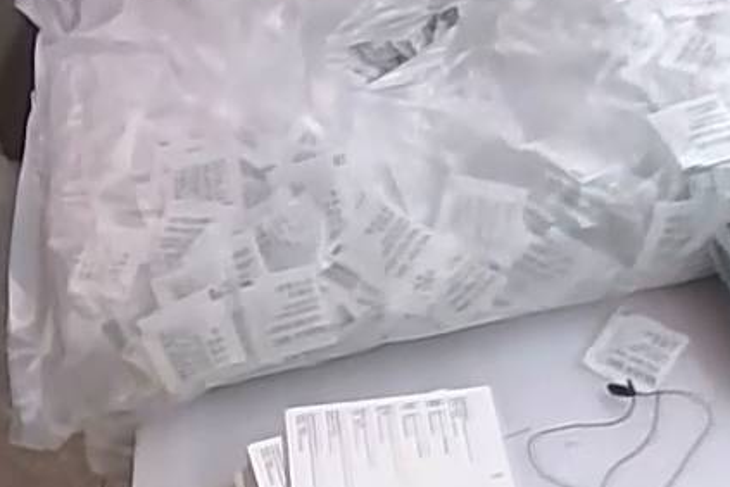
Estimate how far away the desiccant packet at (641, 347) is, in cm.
51.8
